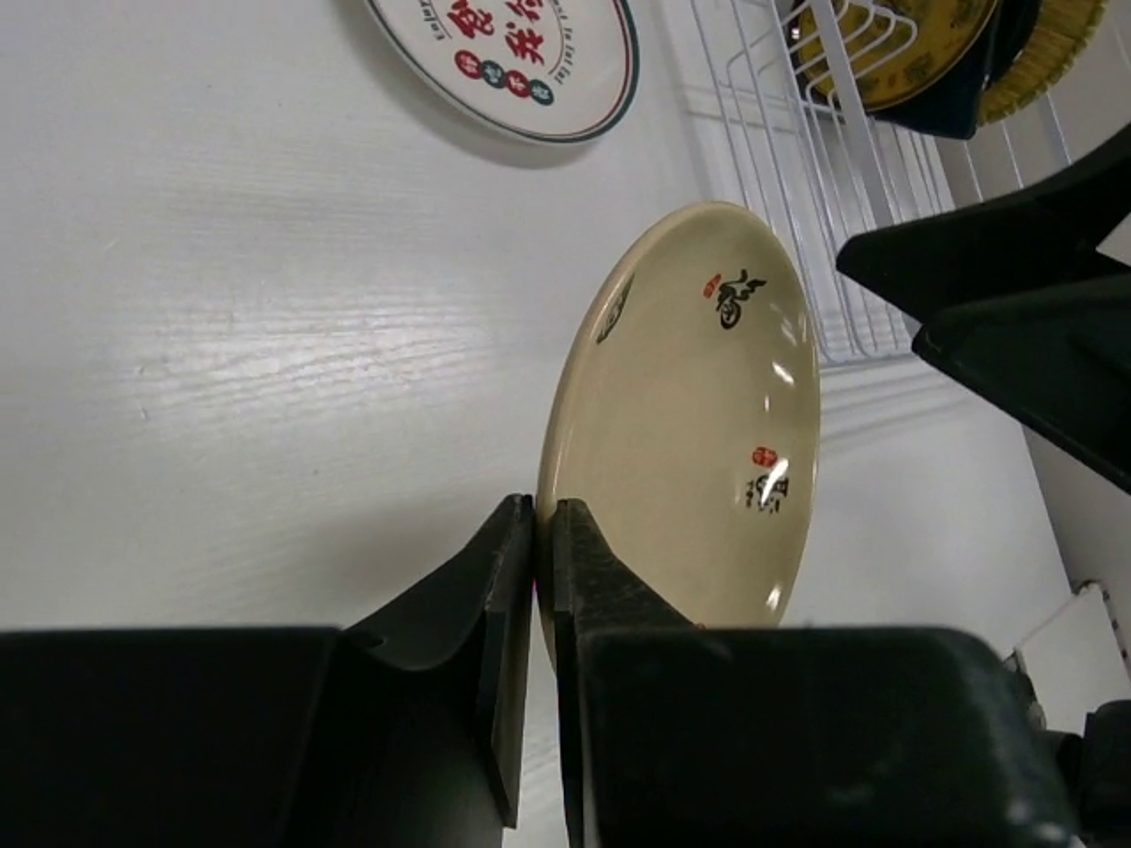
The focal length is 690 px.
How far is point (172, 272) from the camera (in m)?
0.26
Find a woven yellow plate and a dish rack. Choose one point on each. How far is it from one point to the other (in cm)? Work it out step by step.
Woven yellow plate: pixel (1047, 66), depth: about 50.8 cm
Dish rack: pixel (831, 207), depth: about 53.9 cm
Difference in the image plane: about 17.7 cm
Depth difference = 53.9 - 50.8 = 3.1 cm
Distance = sqrt(difference in the image plane^2 + depth difference^2) = sqrt(17.7^2 + 3.1^2) = 18.0 cm
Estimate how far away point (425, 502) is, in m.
0.29
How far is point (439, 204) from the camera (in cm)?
33.0
